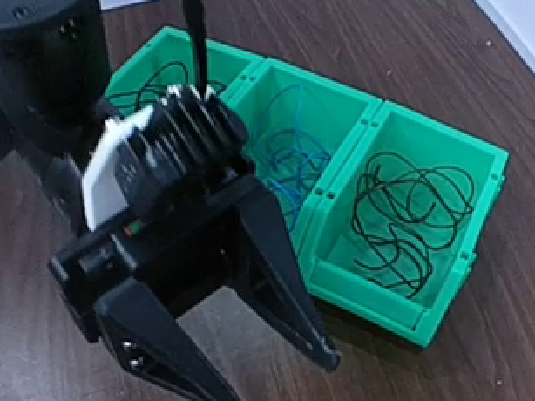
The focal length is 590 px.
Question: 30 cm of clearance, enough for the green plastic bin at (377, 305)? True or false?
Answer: True.

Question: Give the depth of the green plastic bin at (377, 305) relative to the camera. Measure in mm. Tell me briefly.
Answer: Along the camera's viewing axis, the green plastic bin at (377, 305) is 456 mm out.

